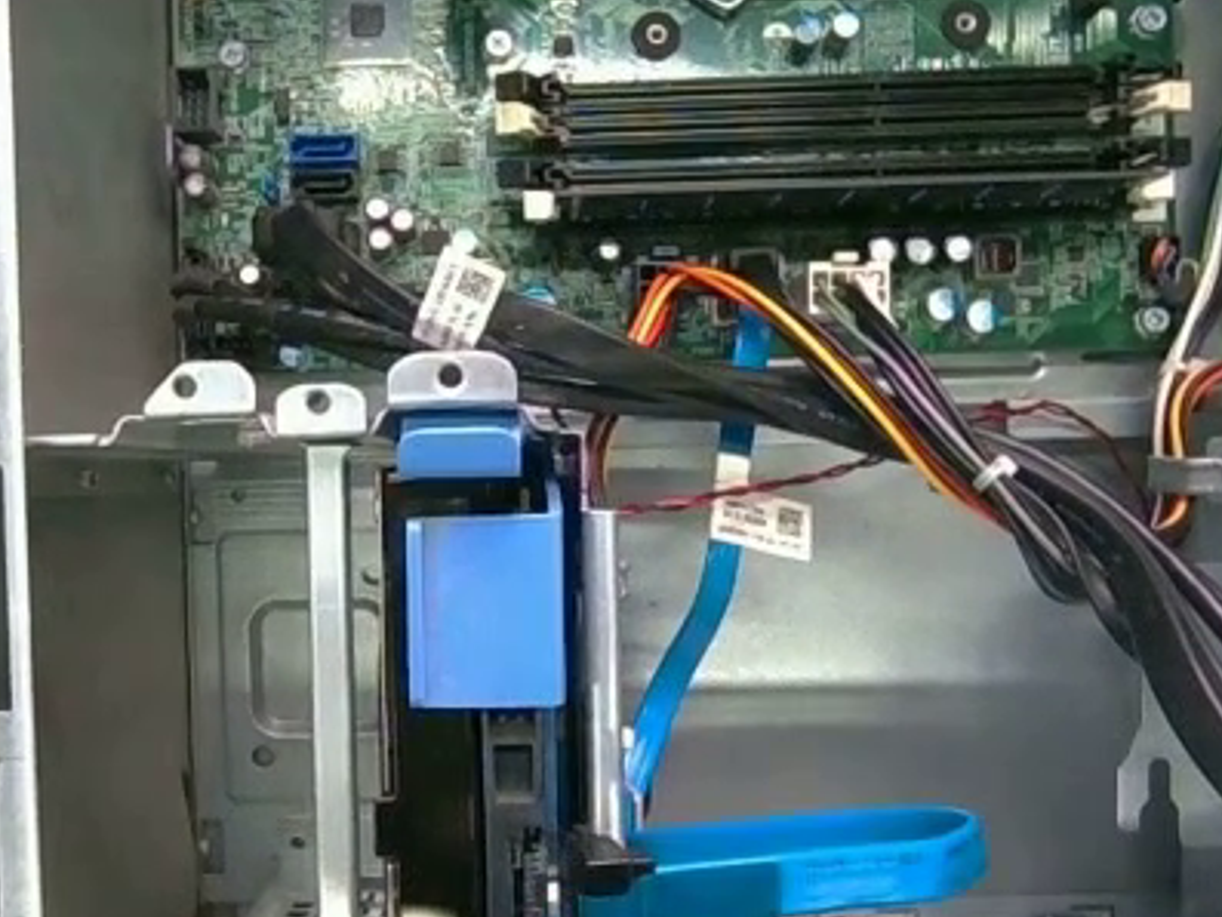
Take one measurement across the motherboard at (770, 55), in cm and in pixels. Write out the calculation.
True size ≈ 24.4 cm
Endpoints: (180, 55), (1177, 55)
Size in the image = 1177 - 180 = 997 px
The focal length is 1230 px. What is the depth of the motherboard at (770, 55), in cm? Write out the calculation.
Distance = focal length × true size / size in the image = 1230 × 24.4 / 997 = 30.1 cm
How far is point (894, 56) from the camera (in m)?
0.297
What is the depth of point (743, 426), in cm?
26.4
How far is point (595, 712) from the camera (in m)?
0.176
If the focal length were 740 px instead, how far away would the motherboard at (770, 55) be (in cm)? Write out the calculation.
Distance = focal length × true size / size in the image = 740 × 24.4 / 997 = 18.1 cm
